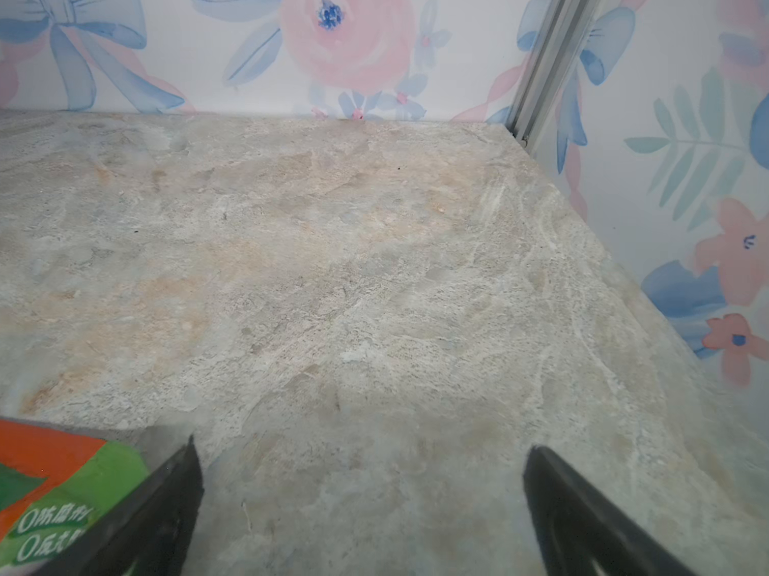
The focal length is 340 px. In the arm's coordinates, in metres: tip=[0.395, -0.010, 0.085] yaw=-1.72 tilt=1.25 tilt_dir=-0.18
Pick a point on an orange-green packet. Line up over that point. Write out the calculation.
Orange-green packet: pixel (16, 488)
Where the gripper would land: (346, 528)
Gap right in the image ≈ -0.131 m
Gap up in the image ≈ 0.008 m
Image right, in the arm's axes = (cos(yaw), sin(yaw)) = (cos(-1.72), sin(-1.72)) = (-0.149, -0.989)
Image up, in the arm's axes = (-sin(yaw), cos(yaw)) = (0.989, -0.149)
Move = gap right · image right + gap up · image up = -0.131 · (-0.149, -0.989) + 0.008 · (0.989, -0.149) = (0.027, 0.128) m
Target = tip + move = (0.395, -0.010) + (0.027, 0.128) = (0.422, 0.118) m
Length of the move = √(0.027² + 0.128²) = 0.131 m
Lined up to begin with (within 0.02 m)? 0.131 ≥ 0.02, so no
